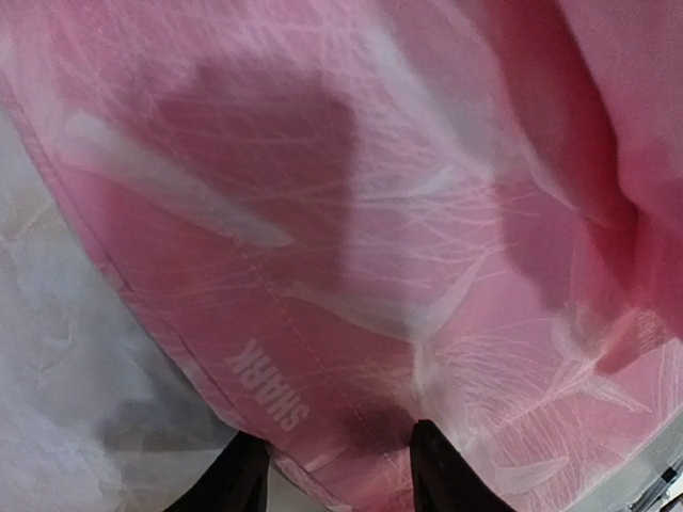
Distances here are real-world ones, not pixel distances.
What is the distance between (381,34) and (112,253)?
2.74 inches

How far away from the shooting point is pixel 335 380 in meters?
0.085

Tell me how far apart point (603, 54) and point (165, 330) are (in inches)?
4.87

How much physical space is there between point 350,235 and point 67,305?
0.068m

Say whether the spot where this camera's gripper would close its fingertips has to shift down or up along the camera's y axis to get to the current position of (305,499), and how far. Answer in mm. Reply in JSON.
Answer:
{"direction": "down", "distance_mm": 40}

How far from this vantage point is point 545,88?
72 mm

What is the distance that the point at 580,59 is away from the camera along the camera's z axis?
0.069 metres

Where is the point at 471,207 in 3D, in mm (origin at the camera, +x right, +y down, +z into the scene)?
(30, -10, 78)

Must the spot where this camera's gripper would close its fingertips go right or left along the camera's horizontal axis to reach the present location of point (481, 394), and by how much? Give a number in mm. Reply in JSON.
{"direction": "right", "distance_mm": 42}

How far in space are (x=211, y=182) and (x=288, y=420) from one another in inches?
2.39

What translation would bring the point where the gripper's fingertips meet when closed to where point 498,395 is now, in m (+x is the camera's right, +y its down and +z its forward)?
(0.048, -0.009, 0.005)

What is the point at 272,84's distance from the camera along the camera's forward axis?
0.203 feet

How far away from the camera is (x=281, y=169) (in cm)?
6.8

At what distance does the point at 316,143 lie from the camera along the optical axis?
0.067m

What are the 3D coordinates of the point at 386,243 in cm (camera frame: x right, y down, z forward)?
(1.0, -0.1, 7.6)

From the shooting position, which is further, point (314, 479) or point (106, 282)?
point (314, 479)

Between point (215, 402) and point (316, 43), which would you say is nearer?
point (316, 43)

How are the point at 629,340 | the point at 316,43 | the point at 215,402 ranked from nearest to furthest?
the point at 316,43
the point at 215,402
the point at 629,340

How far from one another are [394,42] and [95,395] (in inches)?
4.40

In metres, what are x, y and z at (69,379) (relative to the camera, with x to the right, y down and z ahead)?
(-0.072, 0.034, 0.075)

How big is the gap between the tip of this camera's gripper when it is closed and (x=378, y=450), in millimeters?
13

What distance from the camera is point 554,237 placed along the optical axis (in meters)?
0.086

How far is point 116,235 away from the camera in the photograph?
65 millimetres

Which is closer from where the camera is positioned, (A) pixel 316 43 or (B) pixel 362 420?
(A) pixel 316 43

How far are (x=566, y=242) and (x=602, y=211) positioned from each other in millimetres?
16

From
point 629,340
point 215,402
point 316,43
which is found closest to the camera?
point 316,43

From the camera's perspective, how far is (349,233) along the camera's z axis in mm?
74
